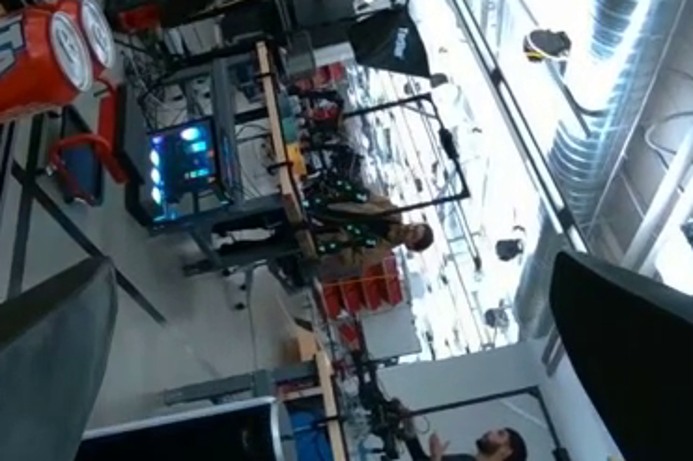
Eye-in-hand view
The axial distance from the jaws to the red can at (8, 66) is 29 centimetres.
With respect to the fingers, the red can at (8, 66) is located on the left.
